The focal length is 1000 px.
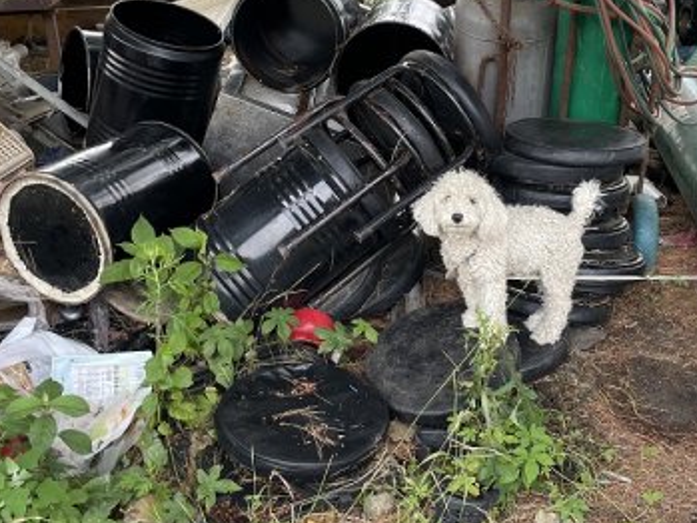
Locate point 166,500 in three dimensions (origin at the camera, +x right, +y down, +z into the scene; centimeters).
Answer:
(-51, 67, 290)

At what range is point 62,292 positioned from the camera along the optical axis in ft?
11.8

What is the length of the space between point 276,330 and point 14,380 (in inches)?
34.2

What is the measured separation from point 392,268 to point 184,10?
1.65m

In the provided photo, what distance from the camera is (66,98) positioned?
520 cm

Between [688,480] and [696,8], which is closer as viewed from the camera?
[688,480]

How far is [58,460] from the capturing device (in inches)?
119

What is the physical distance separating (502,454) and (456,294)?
1.16 m

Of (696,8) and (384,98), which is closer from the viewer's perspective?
(384,98)

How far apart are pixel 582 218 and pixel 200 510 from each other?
4.84ft

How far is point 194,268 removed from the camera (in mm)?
3252

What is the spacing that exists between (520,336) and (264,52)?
2304mm

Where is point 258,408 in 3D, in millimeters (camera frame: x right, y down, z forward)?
(-275, 454, 3152)

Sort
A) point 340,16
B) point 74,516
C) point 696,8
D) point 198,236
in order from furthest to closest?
point 696,8 → point 340,16 → point 198,236 → point 74,516

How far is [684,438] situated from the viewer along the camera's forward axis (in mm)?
3163

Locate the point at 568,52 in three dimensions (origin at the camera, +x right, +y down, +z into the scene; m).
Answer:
(0.92, -0.88, 4.09)

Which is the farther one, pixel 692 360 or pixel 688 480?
pixel 692 360

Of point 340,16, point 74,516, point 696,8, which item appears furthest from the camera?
point 696,8

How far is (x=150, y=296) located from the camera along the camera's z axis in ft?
10.7

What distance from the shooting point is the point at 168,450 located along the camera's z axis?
313 cm

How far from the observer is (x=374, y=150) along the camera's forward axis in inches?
144

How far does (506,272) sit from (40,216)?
162 cm

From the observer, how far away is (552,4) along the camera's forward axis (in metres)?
3.84
